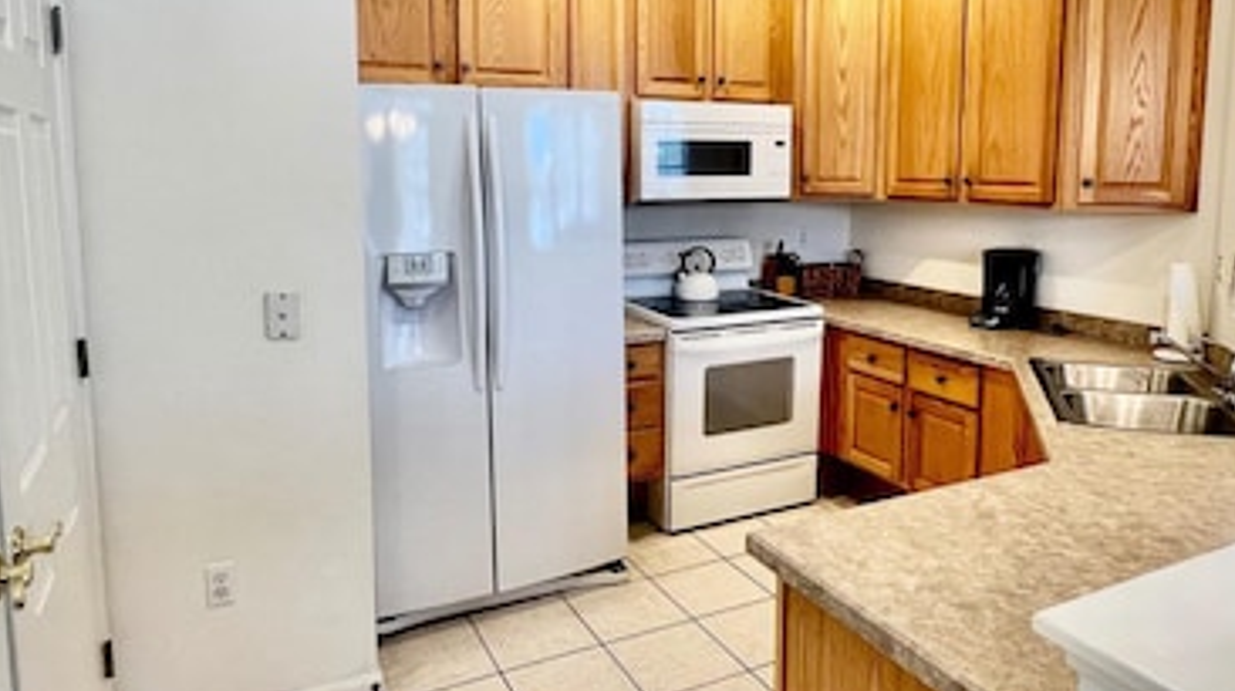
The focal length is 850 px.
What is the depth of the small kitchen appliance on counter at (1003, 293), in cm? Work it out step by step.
Edge pixels: (1008, 246), (1008, 329)
Physical span ~ 33.6 cm
Apparent span = 329 - 246 = 83 px
Distance from the camera = focal length * physical span / apparent span = 850 * 33.6 / 83 = 344.1 cm
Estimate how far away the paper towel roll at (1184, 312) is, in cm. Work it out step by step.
Edge pixels: (1191, 263), (1182, 350)
Physical span ~ 28.0 cm
Apparent span = sqrt((1191 - 1182)**2 + (350 - 263)**2) = 87 px
Distance from the camera = focal length * physical span / apparent span = 850 * 28.0 / 87 = 273.6 cm
